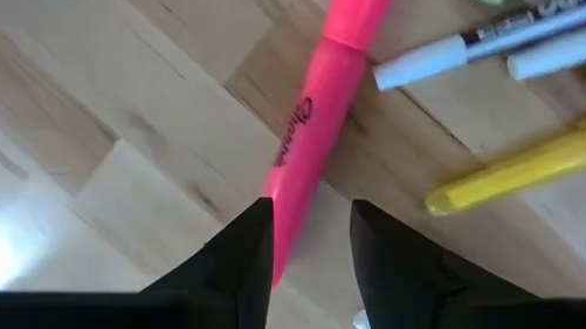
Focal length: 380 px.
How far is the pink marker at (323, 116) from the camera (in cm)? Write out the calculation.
Physical size ≈ 1.7 cm
Edges: (296, 107), (343, 124)
Size in the image = √((343 − 296)² + (124 − 107)²) = 50 px
Distance from the camera = focal length × physical size / size in the image = 380 × 1.7 / 50 = 12.9 cm
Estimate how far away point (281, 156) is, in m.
0.129
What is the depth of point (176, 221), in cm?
15.7
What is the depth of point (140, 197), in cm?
15.7
